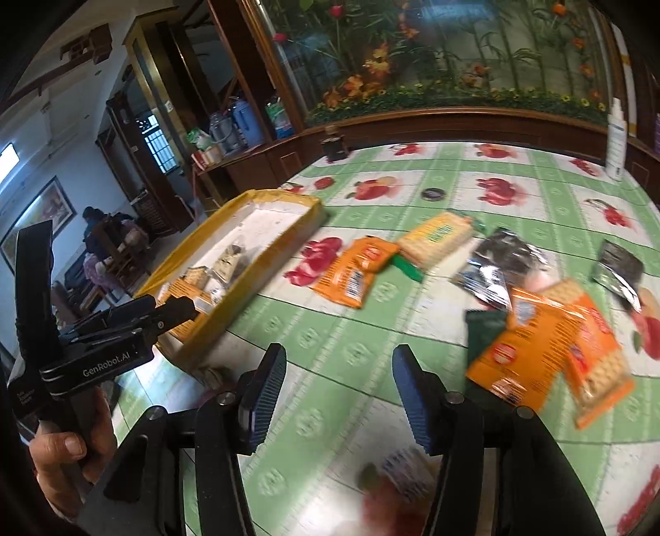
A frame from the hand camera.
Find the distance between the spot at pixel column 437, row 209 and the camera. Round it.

0.31 m

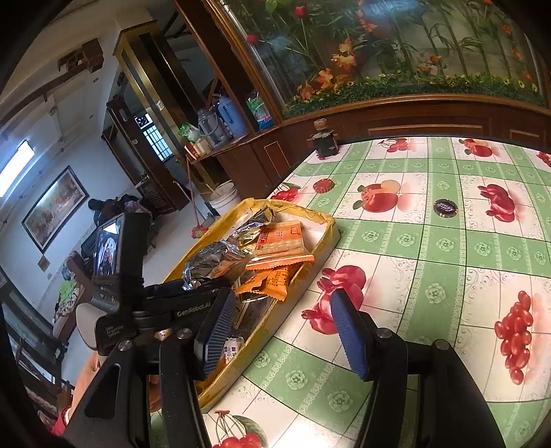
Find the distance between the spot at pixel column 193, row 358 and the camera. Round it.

0.07 m

